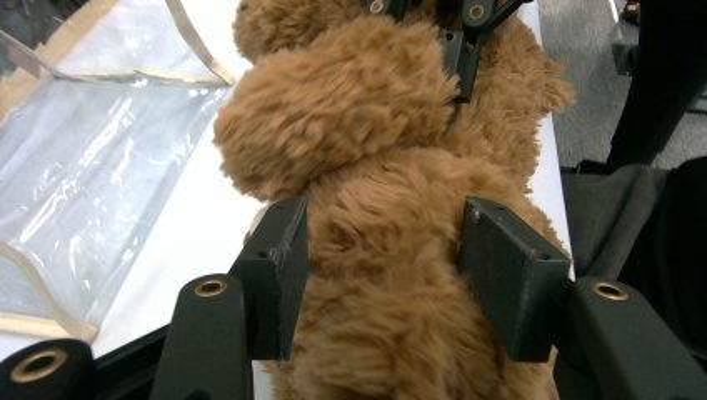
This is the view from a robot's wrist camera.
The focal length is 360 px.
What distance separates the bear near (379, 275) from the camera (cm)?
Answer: The distance between the lens and the bear near (379, 275) is 10.0 cm.
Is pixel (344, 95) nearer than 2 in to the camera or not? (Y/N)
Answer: N
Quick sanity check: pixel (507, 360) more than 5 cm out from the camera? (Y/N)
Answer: Y
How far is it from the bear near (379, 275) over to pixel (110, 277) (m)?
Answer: The distance of the bear near (379, 275) from pixel (110, 277) is about 0.233 m.
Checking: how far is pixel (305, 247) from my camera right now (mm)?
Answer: In camera coordinates, pixel (305, 247) has a depth of 96 mm.
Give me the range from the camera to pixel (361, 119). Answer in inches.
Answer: From the viewpoint of this photo, pixel (361, 119) is 4.9 in away.
